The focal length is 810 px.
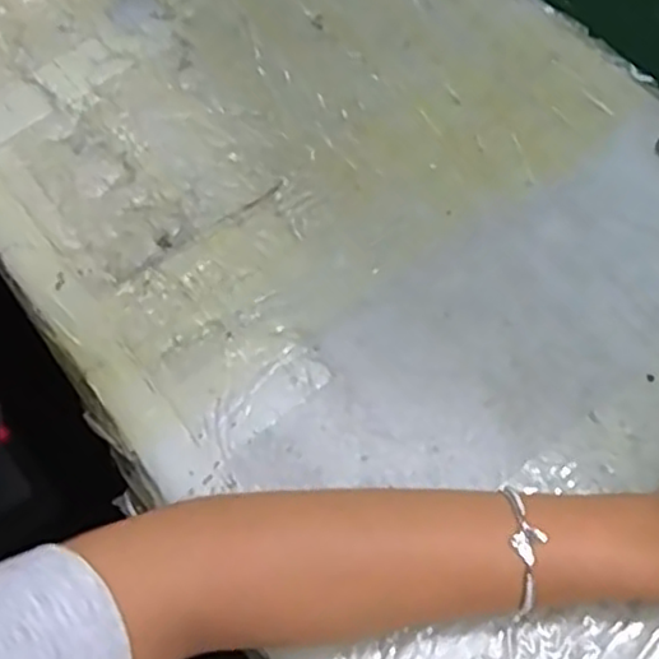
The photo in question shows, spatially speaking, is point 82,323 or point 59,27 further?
point 59,27

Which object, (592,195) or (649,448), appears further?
(592,195)

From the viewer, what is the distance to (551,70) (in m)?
0.552

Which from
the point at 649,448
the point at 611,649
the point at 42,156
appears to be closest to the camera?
the point at 611,649

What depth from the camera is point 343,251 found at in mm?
496

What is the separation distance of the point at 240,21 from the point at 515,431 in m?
0.361

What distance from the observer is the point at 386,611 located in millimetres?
365

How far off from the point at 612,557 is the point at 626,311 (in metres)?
0.165

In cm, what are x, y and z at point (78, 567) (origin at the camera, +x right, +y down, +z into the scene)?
(-9.8, 9.3, 32.7)

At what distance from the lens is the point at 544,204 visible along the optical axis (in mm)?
511

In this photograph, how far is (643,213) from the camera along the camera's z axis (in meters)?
0.501

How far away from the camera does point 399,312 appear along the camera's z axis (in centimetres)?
47.6

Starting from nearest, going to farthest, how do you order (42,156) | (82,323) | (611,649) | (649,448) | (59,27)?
(611,649) → (649,448) → (82,323) → (42,156) → (59,27)

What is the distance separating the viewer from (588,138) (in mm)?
528

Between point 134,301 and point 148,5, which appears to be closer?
point 134,301

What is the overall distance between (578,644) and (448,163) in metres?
0.298

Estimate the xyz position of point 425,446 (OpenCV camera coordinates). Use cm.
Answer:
(5.2, 6.3, 44.0)

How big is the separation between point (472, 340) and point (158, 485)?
0.191 metres

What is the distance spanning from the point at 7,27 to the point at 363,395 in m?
0.390

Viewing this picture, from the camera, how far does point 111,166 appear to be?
1.755ft

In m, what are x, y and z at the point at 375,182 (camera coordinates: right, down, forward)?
(0.030, -0.094, 0.520)

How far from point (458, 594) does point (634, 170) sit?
0.989 feet

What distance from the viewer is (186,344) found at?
469 millimetres
